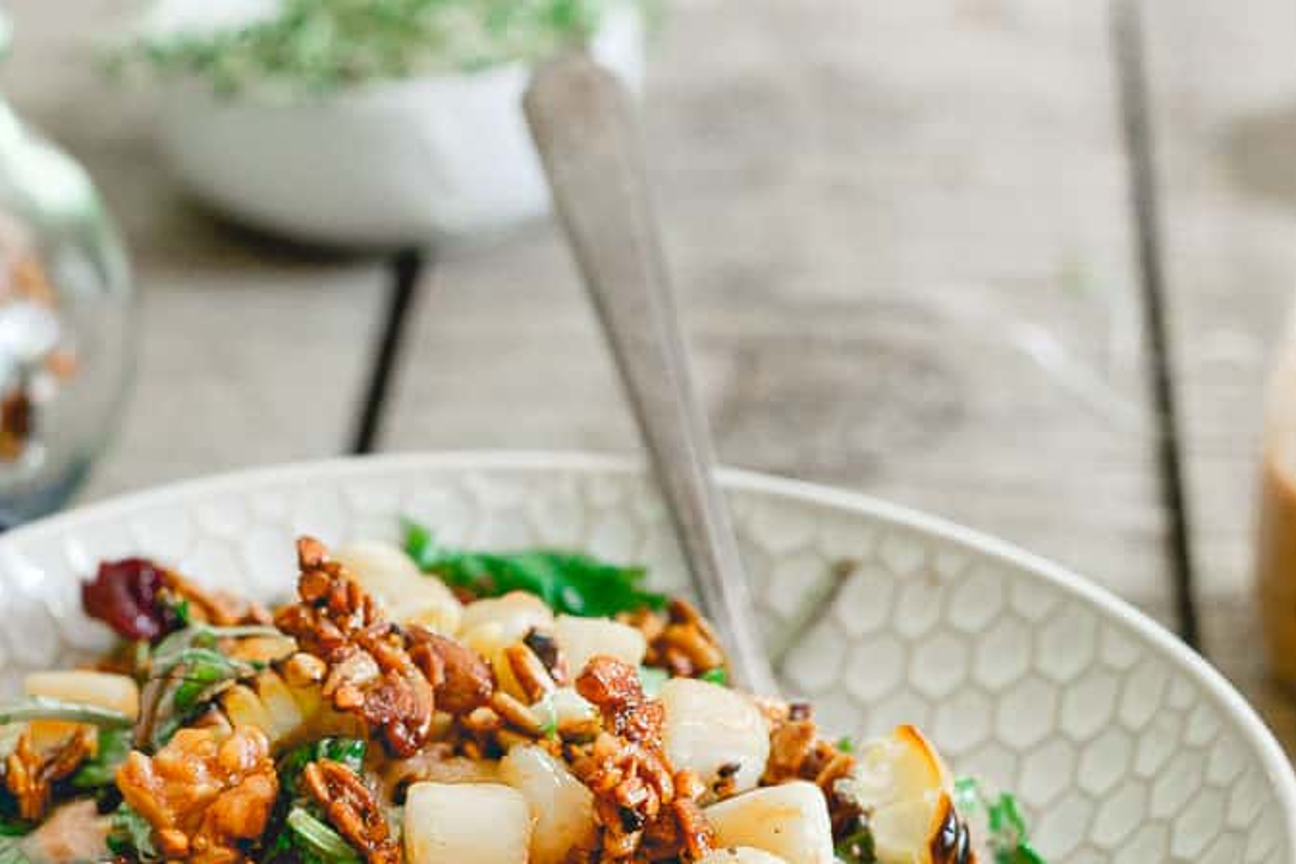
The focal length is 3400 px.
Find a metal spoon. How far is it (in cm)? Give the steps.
Location: (641, 326)
Edges: (558, 58), (756, 693)
Span in the image = √((756 - 558)² + (693 - 58)²) = 665 px
Actual span ≈ 9.5 cm
Distance from the camera = focal length × actual span / span in the image = 3400 × 9.5 / 665 = 48.6 cm
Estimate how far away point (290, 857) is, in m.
0.40
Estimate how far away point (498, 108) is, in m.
0.64
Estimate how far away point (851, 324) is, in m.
0.64
